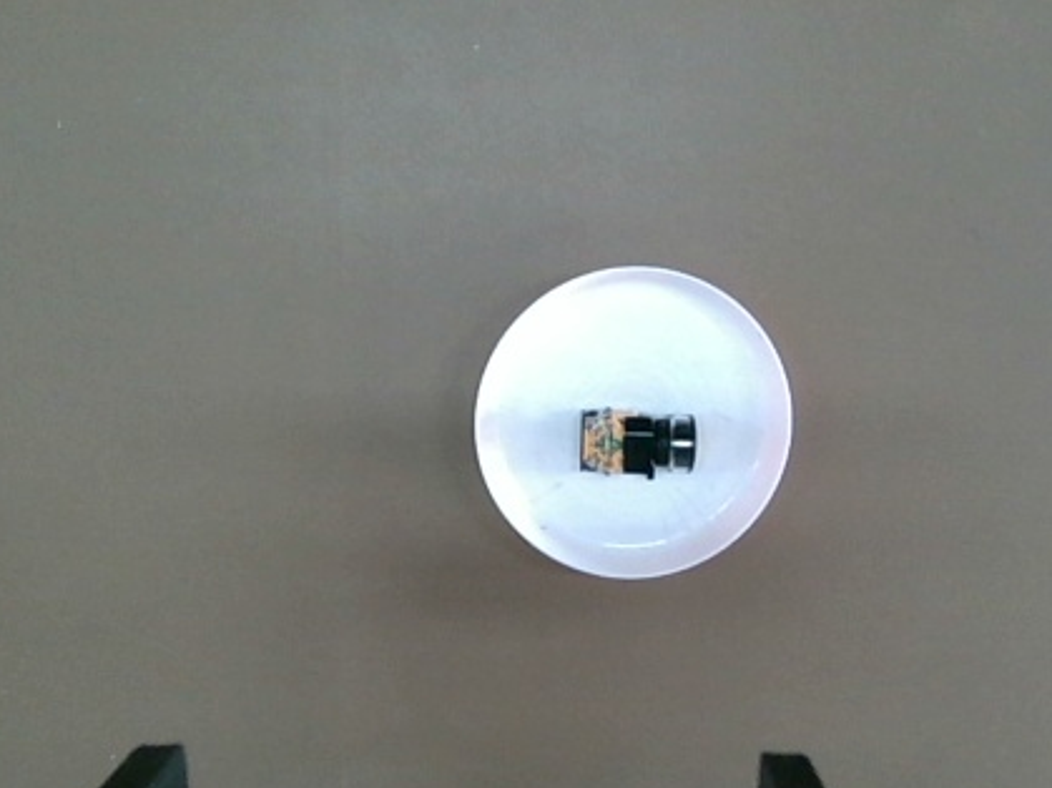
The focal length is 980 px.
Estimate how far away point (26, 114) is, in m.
0.547
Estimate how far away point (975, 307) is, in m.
0.575
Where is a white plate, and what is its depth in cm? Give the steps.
Pixel: (654, 342)
Edges: (475, 422), (789, 422)
Size in the image = 789 − 475 = 314 px
Actual size ≈ 18.4 cm
Depth = focal length × actual size ÷ size in the image = 980 × 18.4 ÷ 314 = 57.4 cm
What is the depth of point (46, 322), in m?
0.566
